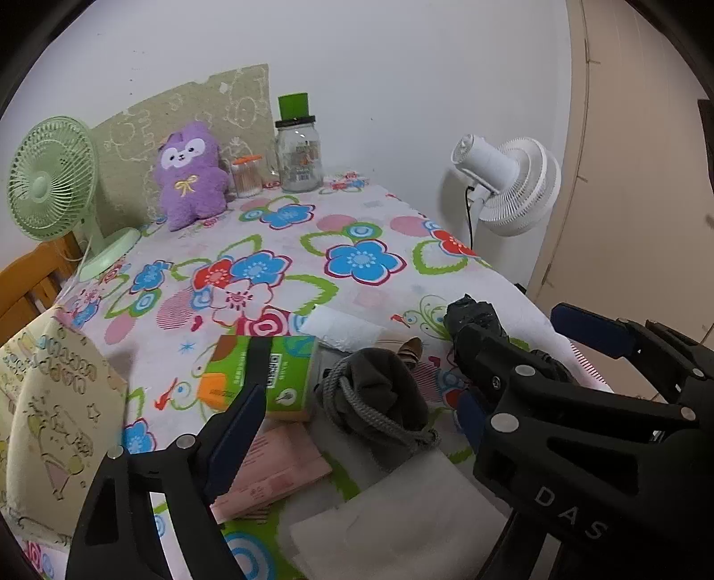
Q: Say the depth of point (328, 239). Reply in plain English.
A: Around 32 cm.
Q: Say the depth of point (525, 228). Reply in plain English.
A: Around 55 cm.
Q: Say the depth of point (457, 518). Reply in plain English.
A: Around 9 cm.
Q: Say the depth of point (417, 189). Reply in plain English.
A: Around 70 cm.
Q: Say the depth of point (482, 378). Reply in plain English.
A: Around 9 cm.
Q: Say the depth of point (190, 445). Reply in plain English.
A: Around 7 cm.
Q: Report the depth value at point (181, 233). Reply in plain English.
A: Looks like 39 cm.
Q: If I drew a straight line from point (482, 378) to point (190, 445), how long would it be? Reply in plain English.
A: Roughly 10 cm.
